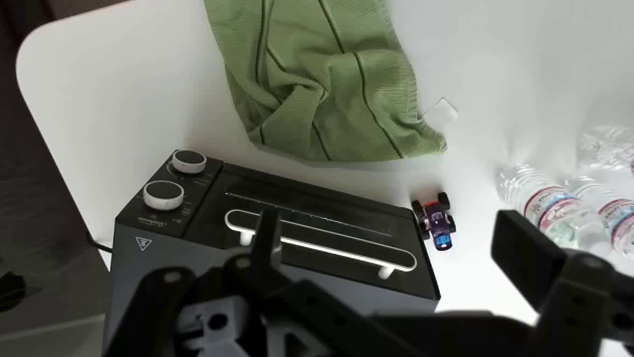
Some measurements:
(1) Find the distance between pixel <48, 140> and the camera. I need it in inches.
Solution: 23.3 in.
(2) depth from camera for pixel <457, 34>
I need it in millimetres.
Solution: 524 mm.
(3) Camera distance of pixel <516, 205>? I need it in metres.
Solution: 0.534 m.
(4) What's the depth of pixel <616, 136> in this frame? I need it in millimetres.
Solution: 540 mm.
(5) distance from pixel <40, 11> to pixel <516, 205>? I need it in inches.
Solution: 48.2 in.
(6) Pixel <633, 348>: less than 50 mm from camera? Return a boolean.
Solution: False
